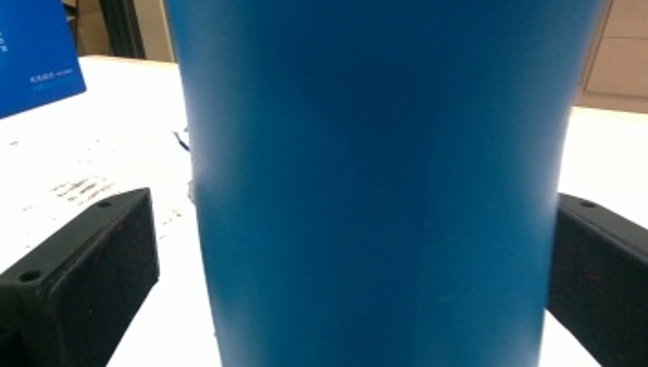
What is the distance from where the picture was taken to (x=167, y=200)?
240mm

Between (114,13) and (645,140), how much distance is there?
5.277 ft

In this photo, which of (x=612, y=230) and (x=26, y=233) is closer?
(x=612, y=230)

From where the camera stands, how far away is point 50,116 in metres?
0.385

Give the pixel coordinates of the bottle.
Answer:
(369,145)

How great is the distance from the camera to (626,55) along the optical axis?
1.602 meters

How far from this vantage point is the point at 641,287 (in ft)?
0.224

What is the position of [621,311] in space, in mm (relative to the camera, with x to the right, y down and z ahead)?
(51, 22, 72)

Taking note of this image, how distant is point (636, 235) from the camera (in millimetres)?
75

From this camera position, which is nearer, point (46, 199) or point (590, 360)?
point (590, 360)

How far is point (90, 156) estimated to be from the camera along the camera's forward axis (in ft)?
0.982

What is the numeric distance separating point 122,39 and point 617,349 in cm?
171.1

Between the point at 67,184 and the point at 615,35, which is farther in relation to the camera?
the point at 615,35

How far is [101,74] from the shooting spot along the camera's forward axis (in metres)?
0.533

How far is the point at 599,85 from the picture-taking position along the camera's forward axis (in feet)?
5.523

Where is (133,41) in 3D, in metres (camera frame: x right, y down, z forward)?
(-0.728, -0.543, 1.467)

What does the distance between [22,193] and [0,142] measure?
124mm

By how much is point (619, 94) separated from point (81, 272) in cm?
204.7
